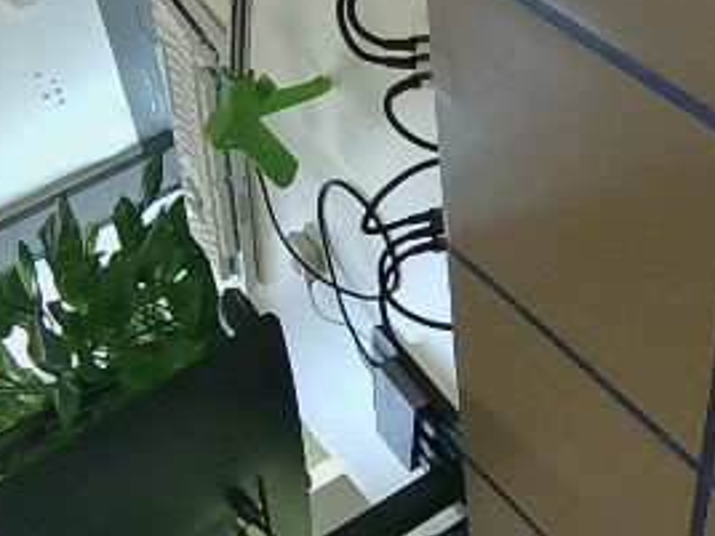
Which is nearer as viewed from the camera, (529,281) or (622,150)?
(622,150)

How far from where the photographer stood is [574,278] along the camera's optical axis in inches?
27.81

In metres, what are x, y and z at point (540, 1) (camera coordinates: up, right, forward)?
(0.131, 0.090, 0.598)

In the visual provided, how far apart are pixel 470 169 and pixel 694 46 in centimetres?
24.7

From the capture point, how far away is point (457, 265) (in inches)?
33.05

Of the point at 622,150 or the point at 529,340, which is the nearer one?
the point at 622,150

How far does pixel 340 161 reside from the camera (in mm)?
1111

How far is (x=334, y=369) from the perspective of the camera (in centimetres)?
140.9

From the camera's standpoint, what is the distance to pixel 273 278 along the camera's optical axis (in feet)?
4.760

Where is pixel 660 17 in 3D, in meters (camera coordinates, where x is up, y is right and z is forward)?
(0.109, 0.131, 0.525)

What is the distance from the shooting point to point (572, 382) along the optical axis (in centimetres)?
77.5

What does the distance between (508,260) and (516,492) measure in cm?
26.0

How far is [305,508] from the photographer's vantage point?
1.221 meters

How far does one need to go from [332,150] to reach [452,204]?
332mm

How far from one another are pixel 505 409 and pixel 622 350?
208 mm

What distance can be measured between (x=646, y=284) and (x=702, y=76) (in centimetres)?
15.2

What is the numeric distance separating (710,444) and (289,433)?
53.4cm

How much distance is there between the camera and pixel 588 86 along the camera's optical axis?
599mm

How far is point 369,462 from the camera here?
1.476 meters

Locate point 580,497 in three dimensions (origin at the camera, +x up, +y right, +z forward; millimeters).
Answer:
(-160, 155, 855)
